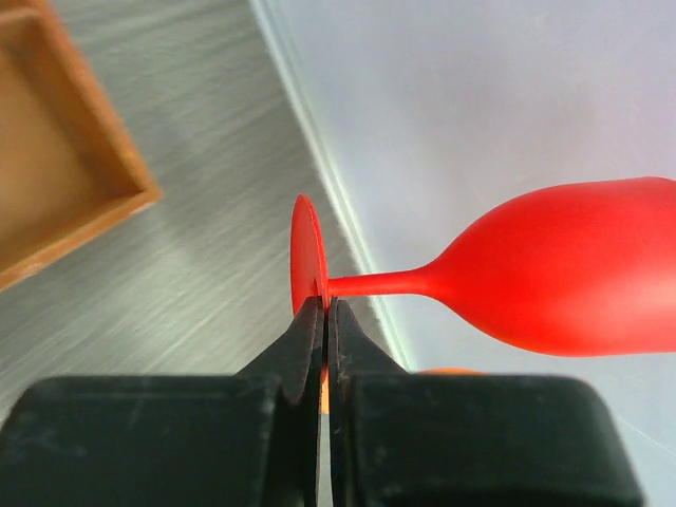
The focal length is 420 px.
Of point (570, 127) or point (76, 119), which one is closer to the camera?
point (76, 119)

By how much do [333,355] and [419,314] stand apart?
0.39 meters

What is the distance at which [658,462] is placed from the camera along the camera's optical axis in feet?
1.24

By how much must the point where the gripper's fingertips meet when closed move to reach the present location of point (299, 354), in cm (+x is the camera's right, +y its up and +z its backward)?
(-0.5, -0.3, 5.8)

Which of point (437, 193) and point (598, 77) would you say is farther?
point (437, 193)

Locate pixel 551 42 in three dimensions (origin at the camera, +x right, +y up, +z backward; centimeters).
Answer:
(12.8, 12.6, -24.0)

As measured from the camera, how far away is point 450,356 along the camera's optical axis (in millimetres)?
482

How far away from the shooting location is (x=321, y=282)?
0.14 metres

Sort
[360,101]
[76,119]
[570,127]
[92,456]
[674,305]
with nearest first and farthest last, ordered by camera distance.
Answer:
[92,456]
[674,305]
[76,119]
[570,127]
[360,101]

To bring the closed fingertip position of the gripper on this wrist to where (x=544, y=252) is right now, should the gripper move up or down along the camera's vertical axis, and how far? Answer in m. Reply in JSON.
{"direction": "up", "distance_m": 0.020}

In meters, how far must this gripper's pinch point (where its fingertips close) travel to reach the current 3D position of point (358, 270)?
0.25

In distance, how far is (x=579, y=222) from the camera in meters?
0.15

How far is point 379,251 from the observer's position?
1.444ft

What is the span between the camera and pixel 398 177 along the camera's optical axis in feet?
1.23

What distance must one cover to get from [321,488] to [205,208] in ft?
0.69

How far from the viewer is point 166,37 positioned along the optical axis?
25.3cm

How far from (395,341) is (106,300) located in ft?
0.99

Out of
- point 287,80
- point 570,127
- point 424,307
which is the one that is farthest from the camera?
point 424,307

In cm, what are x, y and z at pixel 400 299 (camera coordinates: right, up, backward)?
(7.8, -4.7, -47.3)

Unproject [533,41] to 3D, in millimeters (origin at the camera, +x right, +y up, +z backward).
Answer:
(121, 130, -245)

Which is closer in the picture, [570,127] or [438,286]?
[438,286]

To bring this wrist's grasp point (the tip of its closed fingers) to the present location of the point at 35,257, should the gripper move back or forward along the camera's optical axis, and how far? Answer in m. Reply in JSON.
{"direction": "forward", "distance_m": 0.024}

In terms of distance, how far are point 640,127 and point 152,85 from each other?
28.9 cm

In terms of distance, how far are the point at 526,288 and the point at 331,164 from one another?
0.27 m

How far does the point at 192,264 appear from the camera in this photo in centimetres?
27.7

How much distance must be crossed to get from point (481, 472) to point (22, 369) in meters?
0.26

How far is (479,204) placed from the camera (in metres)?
0.34
